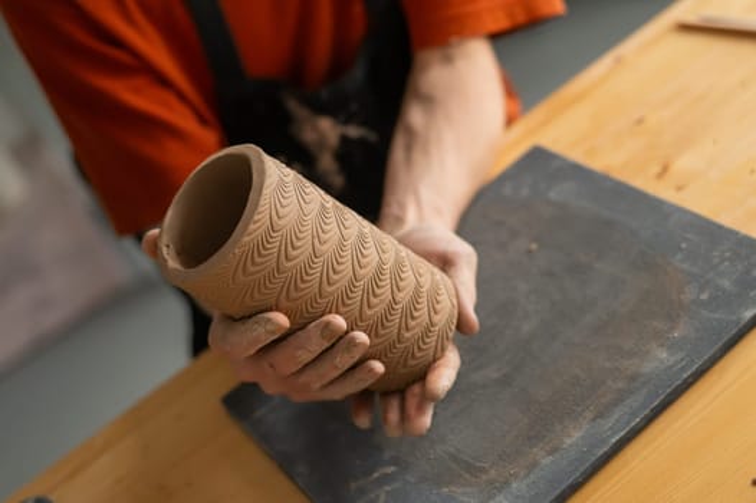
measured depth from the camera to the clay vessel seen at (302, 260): 68.6 cm.
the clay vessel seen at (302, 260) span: 18.0 cm.
